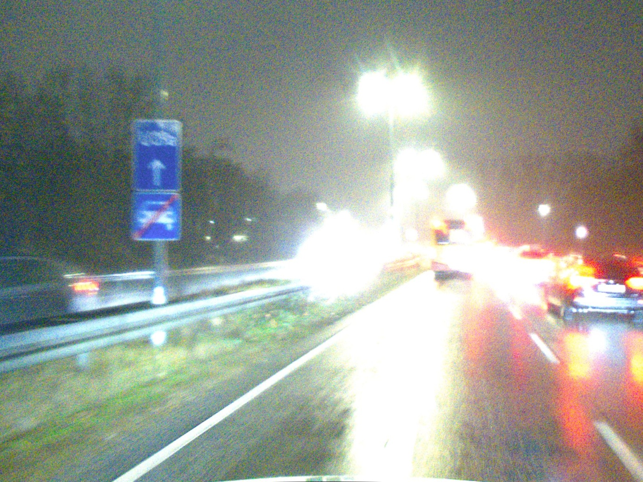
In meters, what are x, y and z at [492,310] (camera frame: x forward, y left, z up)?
(16.29, -4.30, -1.67)

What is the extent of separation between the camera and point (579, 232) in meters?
49.6

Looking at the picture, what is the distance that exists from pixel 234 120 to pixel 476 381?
446cm

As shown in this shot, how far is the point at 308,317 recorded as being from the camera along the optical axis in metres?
13.7

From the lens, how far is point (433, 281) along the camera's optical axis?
35408 mm

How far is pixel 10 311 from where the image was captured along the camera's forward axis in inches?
370

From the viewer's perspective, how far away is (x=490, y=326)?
1274 cm

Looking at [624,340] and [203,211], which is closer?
[203,211]

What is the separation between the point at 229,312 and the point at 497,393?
187 inches

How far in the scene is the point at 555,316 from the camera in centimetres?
1493

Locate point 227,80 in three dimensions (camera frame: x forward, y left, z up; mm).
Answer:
(8505, 1232, 2007)

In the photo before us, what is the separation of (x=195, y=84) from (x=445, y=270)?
28.2 meters

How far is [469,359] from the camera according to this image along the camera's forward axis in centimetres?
897

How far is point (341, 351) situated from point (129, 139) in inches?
164

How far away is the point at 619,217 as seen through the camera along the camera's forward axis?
61.5 m

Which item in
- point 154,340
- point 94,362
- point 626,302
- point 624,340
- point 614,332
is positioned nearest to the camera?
point 94,362

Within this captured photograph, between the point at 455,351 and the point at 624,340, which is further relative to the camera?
the point at 624,340

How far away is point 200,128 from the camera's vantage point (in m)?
8.52

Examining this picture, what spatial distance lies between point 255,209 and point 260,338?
112 inches

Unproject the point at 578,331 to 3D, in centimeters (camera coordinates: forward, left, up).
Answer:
(1260, -500, -167)

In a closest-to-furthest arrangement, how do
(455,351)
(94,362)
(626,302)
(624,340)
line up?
(94,362) → (455,351) → (624,340) → (626,302)

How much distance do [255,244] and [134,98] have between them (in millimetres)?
52464
